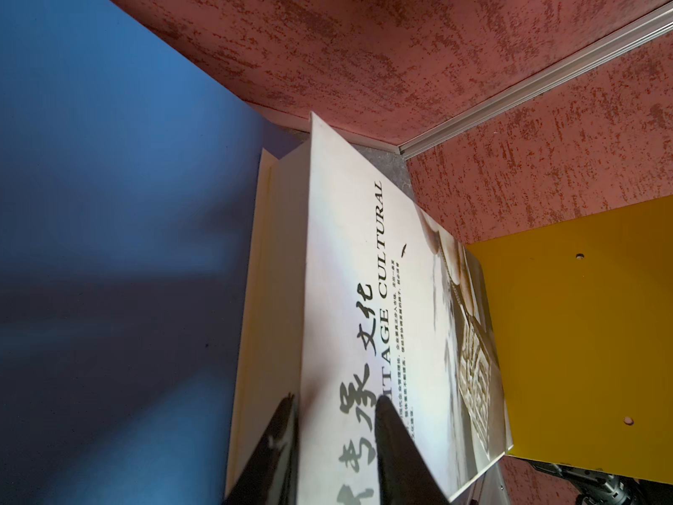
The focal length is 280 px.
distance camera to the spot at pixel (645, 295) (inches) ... 9.2
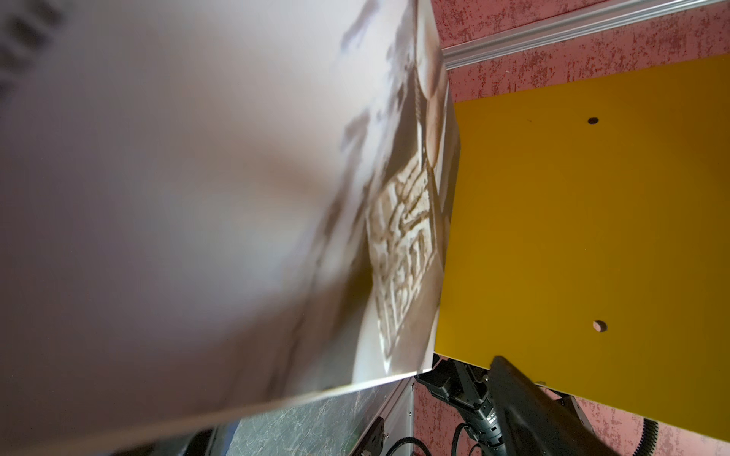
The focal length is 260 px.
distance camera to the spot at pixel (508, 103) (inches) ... 8.3
